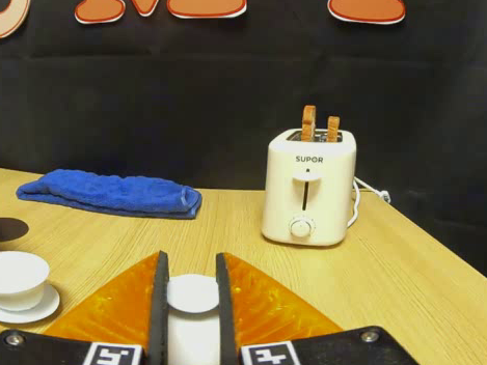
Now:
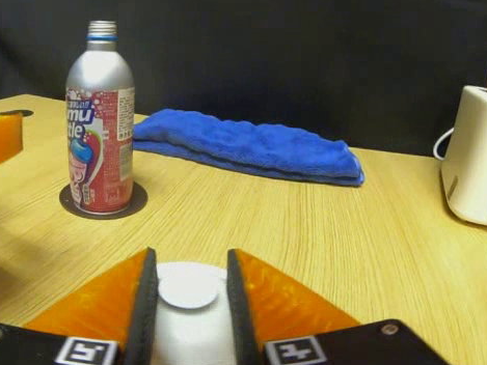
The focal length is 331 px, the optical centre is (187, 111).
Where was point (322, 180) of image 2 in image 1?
[160, 216]
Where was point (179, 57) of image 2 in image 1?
[61, 127]
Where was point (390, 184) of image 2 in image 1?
[224, 215]
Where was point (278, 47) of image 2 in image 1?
[131, 114]
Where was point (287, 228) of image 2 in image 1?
[117, 248]
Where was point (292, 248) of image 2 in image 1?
[114, 260]
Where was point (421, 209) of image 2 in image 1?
[242, 234]
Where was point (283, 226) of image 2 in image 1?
[115, 247]
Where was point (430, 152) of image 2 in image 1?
hidden
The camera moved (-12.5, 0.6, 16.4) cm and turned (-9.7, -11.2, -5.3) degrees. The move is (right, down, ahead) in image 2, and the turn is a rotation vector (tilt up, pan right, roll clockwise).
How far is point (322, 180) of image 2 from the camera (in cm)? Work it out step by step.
Match in image 1: (160, 216)
Lens distortion: too large to triangulate
Depth ~ 39.8 cm
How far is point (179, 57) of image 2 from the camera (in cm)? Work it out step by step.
Match in image 1: (61, 127)
Lens distortion: too large to triangulate
Depth ~ 58.8 cm
